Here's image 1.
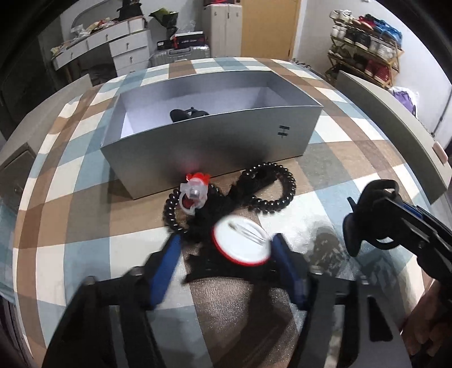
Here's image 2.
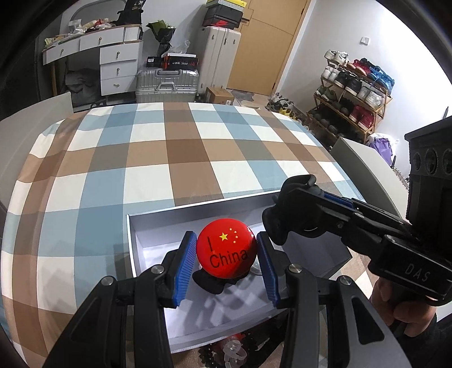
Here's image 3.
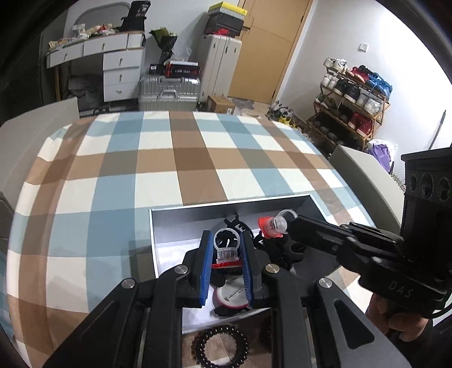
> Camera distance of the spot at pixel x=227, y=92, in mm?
approx. 1431 millimetres
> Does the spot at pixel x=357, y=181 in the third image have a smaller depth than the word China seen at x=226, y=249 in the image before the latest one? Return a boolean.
false
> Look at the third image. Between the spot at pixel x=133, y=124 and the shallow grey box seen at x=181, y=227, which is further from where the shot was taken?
the spot at pixel x=133, y=124
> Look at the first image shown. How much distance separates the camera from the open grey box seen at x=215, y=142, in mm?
approx. 125 millimetres
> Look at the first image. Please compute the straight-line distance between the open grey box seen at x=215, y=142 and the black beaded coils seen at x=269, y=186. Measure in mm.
approx. 63 millimetres
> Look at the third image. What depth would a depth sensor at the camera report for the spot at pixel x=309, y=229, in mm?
approx. 115 millimetres
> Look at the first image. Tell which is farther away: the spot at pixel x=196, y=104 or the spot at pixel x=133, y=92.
the spot at pixel x=196, y=104
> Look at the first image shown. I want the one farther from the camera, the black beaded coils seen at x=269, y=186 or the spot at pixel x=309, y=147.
the spot at pixel x=309, y=147
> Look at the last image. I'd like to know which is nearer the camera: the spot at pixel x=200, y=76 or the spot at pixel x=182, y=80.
the spot at pixel x=182, y=80
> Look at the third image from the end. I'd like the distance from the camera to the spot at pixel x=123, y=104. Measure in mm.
approx. 140 millimetres
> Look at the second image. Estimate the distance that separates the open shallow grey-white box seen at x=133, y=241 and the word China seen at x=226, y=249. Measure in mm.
approx. 65 millimetres
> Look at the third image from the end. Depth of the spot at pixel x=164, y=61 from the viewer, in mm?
approx. 973 millimetres
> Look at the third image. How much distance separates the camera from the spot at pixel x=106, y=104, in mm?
approx. 1151 millimetres
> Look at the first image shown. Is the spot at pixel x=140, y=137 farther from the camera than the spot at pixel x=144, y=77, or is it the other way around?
the spot at pixel x=144, y=77
